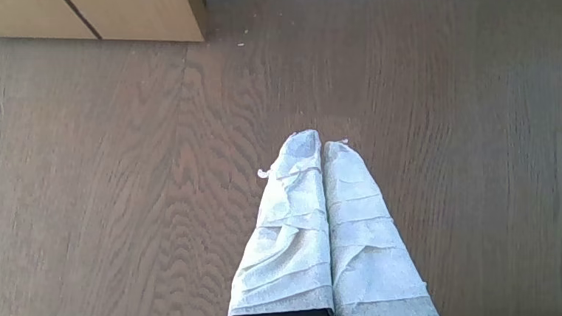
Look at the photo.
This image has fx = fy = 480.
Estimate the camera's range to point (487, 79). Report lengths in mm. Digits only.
695
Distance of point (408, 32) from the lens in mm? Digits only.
714
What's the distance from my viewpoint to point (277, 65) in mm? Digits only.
704
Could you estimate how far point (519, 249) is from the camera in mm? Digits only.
637
